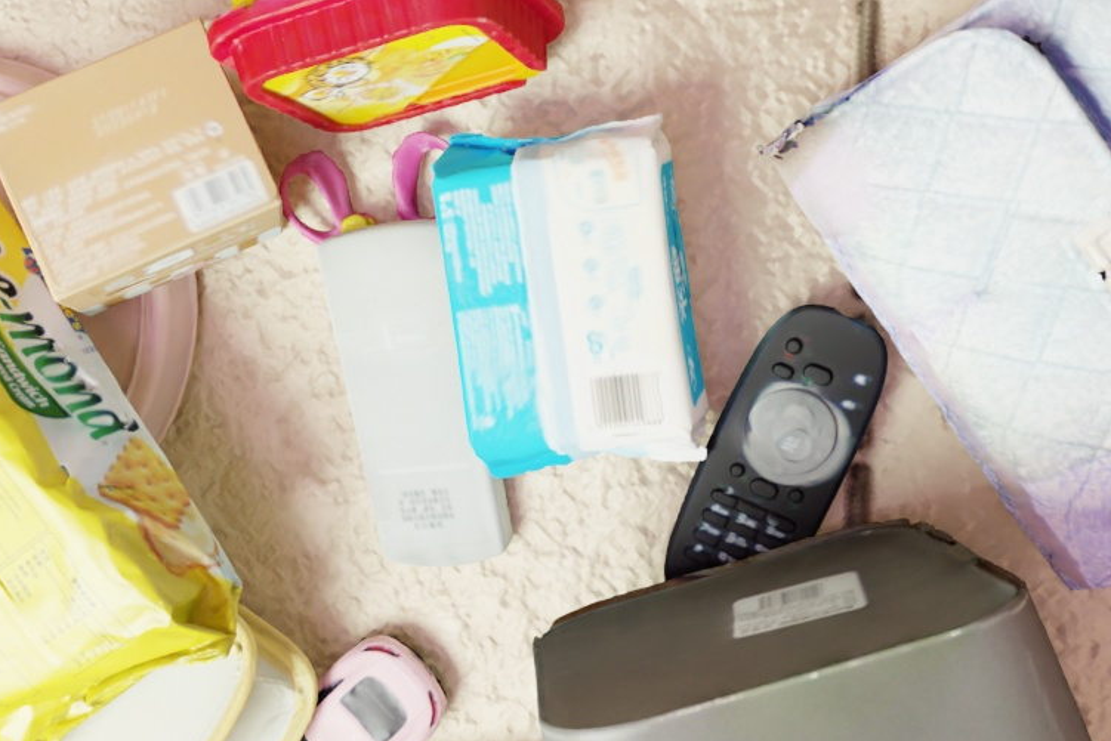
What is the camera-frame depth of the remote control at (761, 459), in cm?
53.3
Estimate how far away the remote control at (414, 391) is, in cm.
57.2
